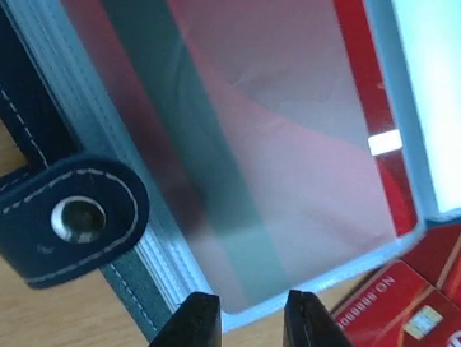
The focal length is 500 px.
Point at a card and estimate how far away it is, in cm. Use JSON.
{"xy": [223, 32], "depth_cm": 9.6}
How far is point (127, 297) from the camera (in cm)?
12.6
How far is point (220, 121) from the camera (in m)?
0.10
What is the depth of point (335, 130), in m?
0.11
